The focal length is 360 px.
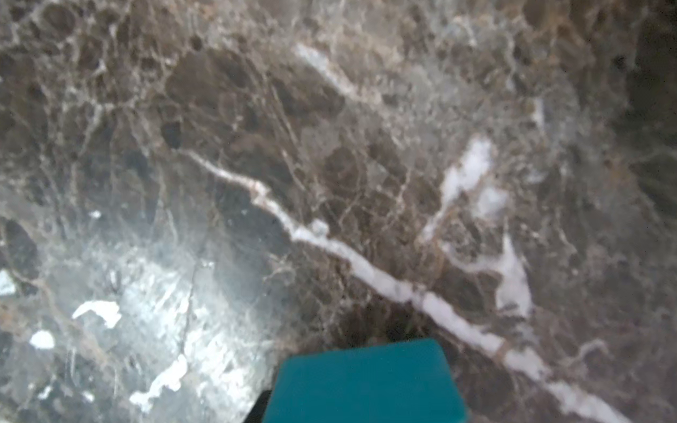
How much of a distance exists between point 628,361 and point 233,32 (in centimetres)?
12.9

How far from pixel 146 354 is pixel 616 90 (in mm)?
136

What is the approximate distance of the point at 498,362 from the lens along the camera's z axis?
97mm

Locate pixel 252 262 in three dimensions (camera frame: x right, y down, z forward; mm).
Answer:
(-23, 13, 95)

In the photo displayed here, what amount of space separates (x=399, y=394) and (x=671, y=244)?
0.078 meters

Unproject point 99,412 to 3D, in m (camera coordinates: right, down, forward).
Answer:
(-0.068, 0.053, 0.103)

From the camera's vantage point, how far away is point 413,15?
8.4cm

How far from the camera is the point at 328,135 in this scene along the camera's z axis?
8.9 centimetres

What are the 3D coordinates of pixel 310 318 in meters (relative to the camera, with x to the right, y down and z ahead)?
(-0.007, 0.027, 0.097)

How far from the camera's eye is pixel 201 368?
0.100 m

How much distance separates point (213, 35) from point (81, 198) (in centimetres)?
5.2

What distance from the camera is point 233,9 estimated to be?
85 millimetres

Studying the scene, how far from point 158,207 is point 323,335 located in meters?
0.054

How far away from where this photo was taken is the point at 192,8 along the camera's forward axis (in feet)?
0.281

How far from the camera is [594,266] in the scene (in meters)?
0.092

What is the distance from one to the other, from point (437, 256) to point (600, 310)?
0.045 m

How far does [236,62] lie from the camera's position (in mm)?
87

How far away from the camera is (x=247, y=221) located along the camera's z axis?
9.3 centimetres
